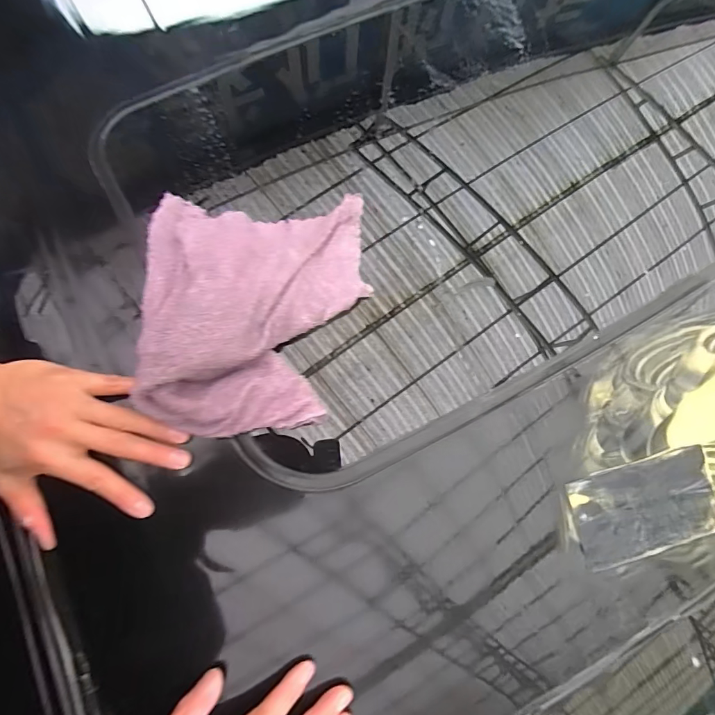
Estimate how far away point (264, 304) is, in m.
0.339
